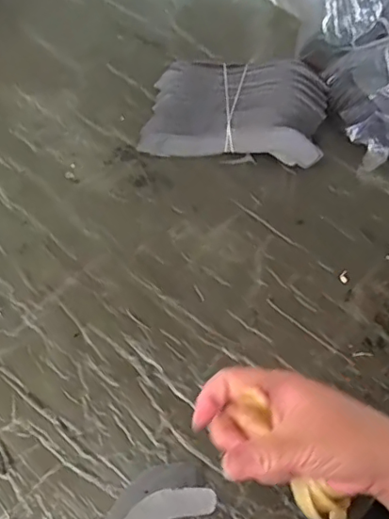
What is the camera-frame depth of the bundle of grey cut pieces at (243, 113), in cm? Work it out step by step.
Edge pixels: (154, 102), (325, 115)
True size across the view ≈ 18.3 cm
Size in the image = sqrt((325 - 154)^2 + (115 - 102)^2) = 171 px
Focal length ≈ 540 px
Distance from the camera = focal length * true size / size in the image = 540 * 18.3 / 171 = 57.8 cm
